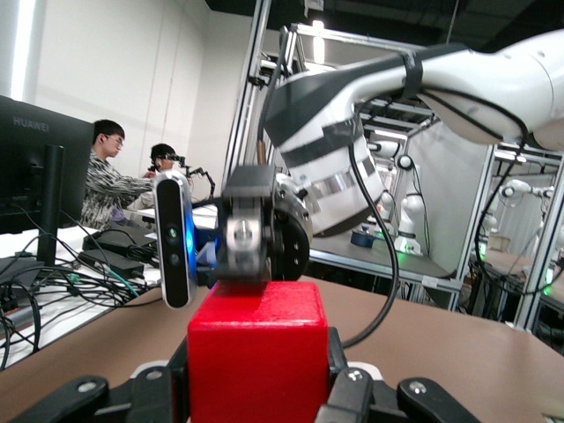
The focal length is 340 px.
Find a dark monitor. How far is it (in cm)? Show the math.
Position in the image: (33, 132)
Opposite edges: (46, 110), (46, 223)
Span in the image = 223 - 110 = 113 px
Actual span ~ 29.4 cm
Distance from the camera = focal length * actual span / span in the image = 340 * 29.4 / 113 = 88.5 cm
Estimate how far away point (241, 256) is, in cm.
15.4
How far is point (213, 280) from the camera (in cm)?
15.4
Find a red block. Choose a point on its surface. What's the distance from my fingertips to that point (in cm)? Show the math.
Where the fingertips would meet: at (263, 344), depth ~ 16.4 cm
Red block: at (259, 337), depth ~ 11.9 cm
Forward = object depth - fingertip depth = 11.9 - 16.4 = -4.5 cm
Right of the fingertips ~ 0.2 cm
Down from the fingertips ~ -2.0 cm
Total distance = sqrt(forward**2 + right**2 + down**2) = sqrt((-4.5)**2 + 0.2**2 + (-2.0)**2) = 4.9 cm
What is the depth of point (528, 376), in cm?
84.9
